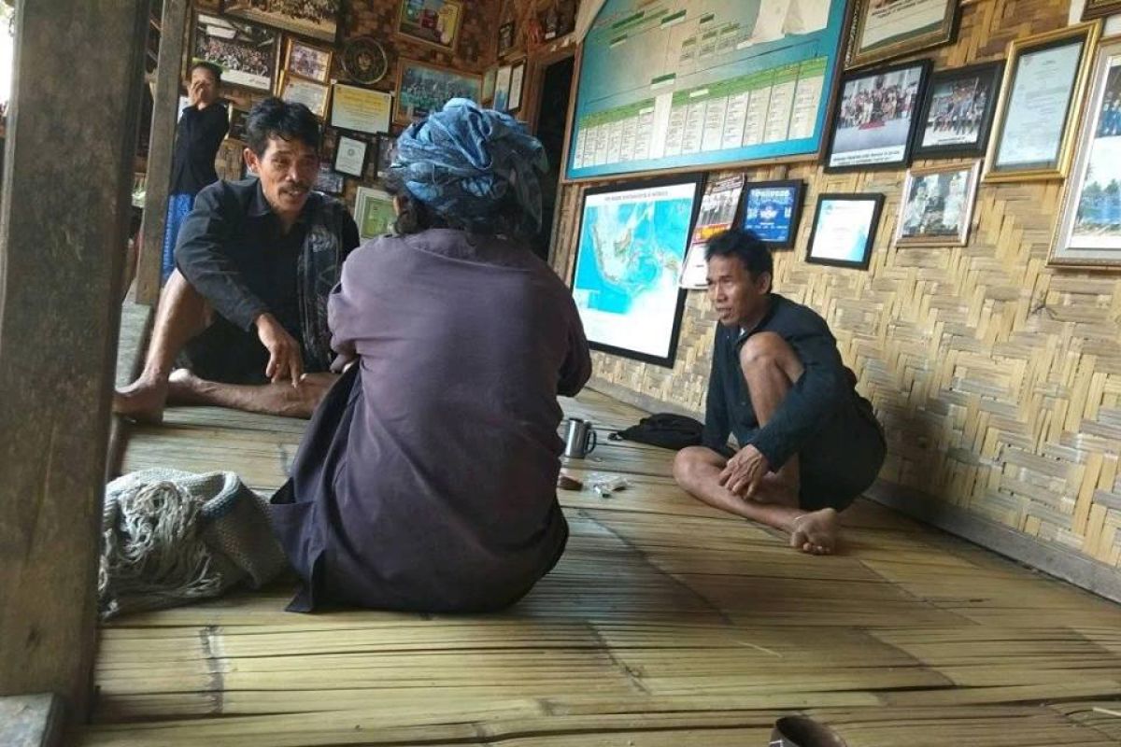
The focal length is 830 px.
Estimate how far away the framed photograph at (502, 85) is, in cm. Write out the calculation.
Opposite edges: (502, 66), (500, 111)
True span ≈ 37.1 cm
Span in the image = √((502 - 500)² + (111 - 66)²) = 45 px
Depth = focal length · true span / span in the image = 830 · 37.1 / 45 = 684.3 cm
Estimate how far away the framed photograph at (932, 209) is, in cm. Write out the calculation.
Opposite edges: (939, 164), (939, 246)
True span ≈ 28.7 cm
Span in the image = 246 - 164 = 82 px
Depth = focal length · true span / span in the image = 830 · 28.7 / 82 = 290.5 cm
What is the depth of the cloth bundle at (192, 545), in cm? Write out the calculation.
Opposite edges: (99, 559), (287, 559)
True span ≈ 32.8 cm
Span in the image = 287 - 99 = 188 px
Depth = focal length · true span / span in the image = 830 · 32.8 / 188 = 144.8 cm
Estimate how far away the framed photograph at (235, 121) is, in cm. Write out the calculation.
Opposite edges: (234, 106), (230, 139)
True span ≈ 26.2 cm
Span in the image = √((234 - 230)² + (139 - 106)²) = 33 px
Depth = focal length · true span / span in the image = 830 · 26.2 / 33 = 659.0 cm
